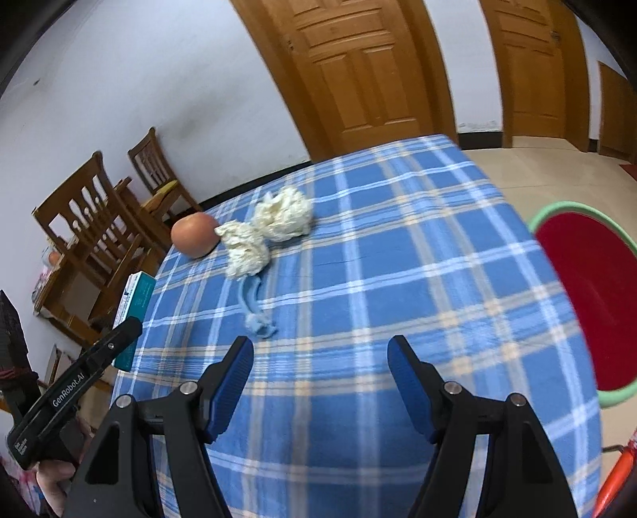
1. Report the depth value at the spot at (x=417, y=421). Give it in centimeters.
7.1 cm
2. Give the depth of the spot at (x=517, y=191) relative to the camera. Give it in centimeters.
87.9 cm
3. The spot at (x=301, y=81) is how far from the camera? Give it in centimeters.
120.9 cm
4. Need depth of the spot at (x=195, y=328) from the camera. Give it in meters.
0.253 m
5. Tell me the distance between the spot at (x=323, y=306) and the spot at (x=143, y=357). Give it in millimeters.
264 mm
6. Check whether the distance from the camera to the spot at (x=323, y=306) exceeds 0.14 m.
Yes
